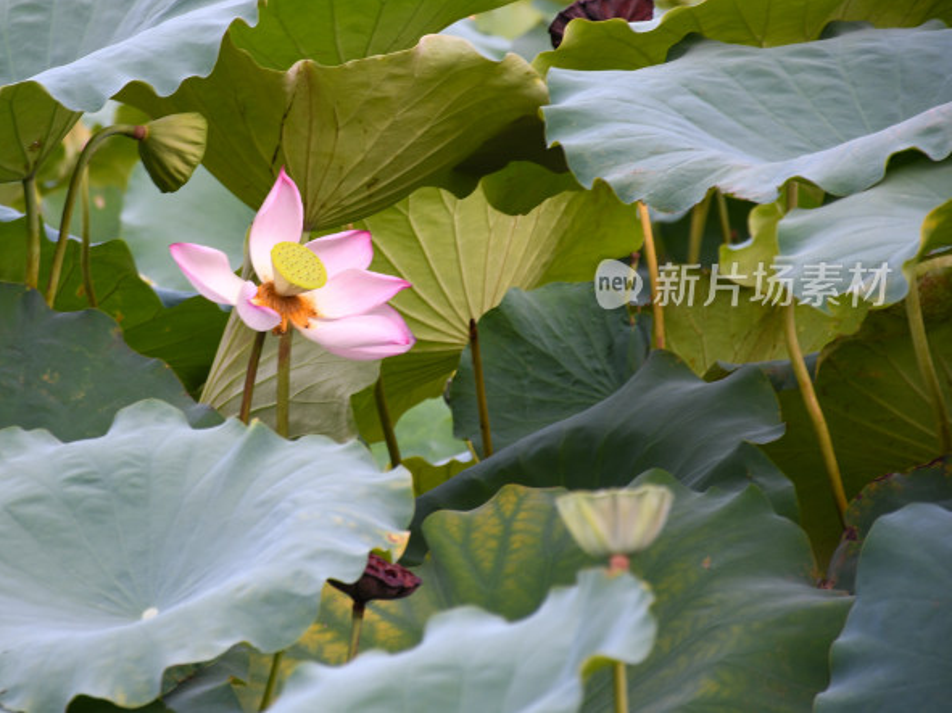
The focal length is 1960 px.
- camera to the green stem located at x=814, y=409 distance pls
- 1.7 m
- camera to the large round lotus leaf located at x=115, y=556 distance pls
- 1.5 m
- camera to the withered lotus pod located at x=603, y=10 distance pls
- 1.9 m
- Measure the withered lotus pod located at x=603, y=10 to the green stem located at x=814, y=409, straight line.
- 0.4 m
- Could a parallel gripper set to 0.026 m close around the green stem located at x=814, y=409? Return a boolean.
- true
